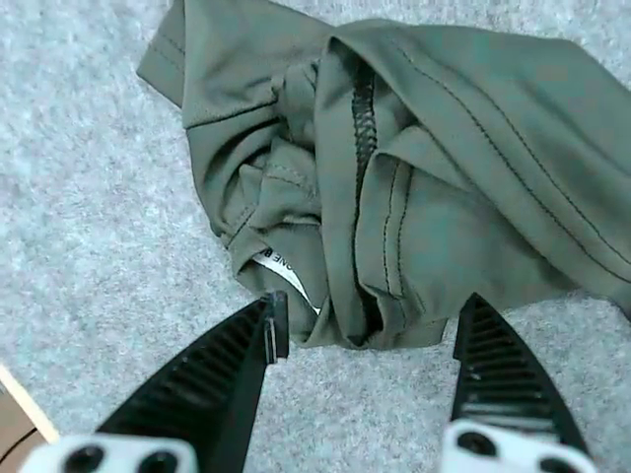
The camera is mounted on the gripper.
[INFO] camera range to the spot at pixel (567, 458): 2.8 inches
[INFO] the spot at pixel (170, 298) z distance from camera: 7.6 inches
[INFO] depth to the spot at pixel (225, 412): 3.4 inches
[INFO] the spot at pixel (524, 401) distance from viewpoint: 3.4 inches
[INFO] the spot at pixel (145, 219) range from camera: 7.3 inches
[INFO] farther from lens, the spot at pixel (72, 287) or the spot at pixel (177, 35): the spot at pixel (72, 287)
